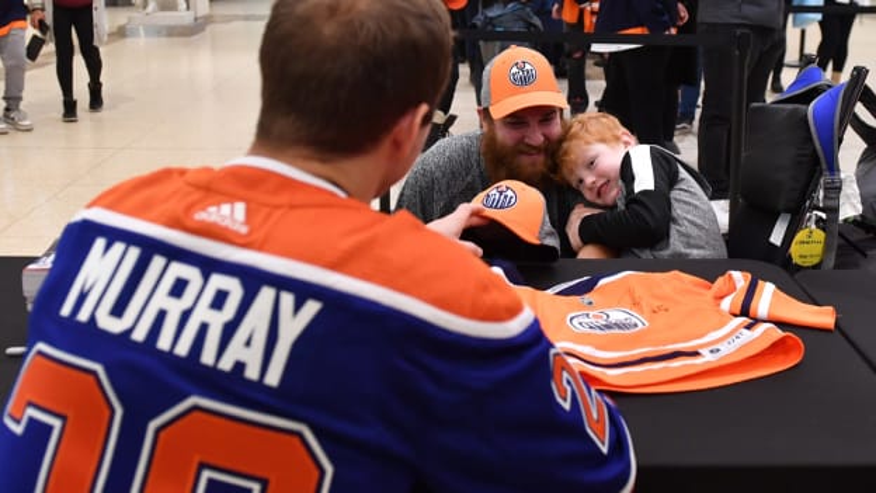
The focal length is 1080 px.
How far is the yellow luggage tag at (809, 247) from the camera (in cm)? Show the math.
Edges: (808, 226), (808, 267)
Real span ≈ 9.8 cm
Span in the image = 267 - 226 = 41 px
Depth = focal length · real span / span in the image = 1080 · 9.8 / 41 = 258.1 cm
